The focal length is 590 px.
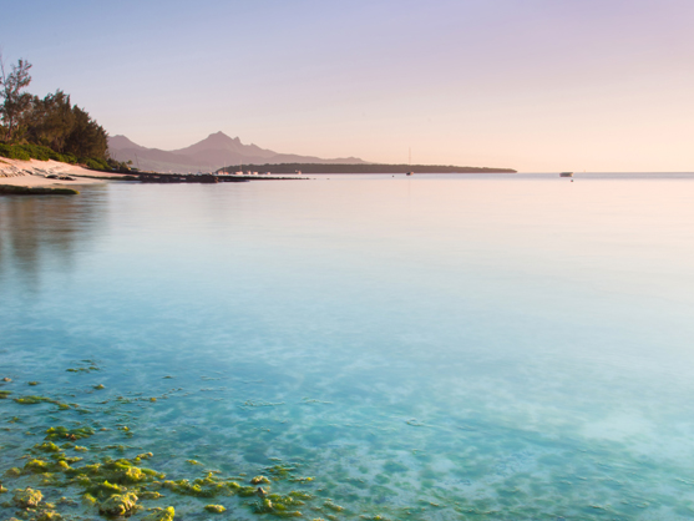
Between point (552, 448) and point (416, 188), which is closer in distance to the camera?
point (552, 448)

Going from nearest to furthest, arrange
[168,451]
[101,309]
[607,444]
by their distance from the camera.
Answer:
[168,451], [607,444], [101,309]

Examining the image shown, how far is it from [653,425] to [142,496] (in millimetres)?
4445

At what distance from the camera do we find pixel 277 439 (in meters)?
4.75

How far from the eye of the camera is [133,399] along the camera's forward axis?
208 inches

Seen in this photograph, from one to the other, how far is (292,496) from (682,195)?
63005 mm

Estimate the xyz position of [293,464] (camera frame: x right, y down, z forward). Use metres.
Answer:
(-0.41, 1.49, 4.33)

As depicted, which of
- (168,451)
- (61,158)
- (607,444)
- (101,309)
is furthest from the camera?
(61,158)

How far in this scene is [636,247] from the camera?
1849 cm

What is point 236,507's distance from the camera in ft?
12.0

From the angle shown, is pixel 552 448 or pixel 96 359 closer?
pixel 552 448

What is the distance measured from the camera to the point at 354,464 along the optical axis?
4422 millimetres

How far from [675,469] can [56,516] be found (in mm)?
4399

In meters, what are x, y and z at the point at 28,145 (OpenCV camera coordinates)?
(-40.33, -14.54, 69.53)

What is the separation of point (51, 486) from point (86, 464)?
328 millimetres

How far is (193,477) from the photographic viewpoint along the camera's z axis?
397 centimetres

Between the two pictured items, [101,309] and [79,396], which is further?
[101,309]

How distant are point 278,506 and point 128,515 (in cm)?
92

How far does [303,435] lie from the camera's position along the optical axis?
4868 millimetres

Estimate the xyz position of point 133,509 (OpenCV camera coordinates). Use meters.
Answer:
(-1.31, 1.52, 3.51)

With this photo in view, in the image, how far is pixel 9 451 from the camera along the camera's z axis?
4.07m

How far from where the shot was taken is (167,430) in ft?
15.3

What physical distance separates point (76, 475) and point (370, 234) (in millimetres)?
17728
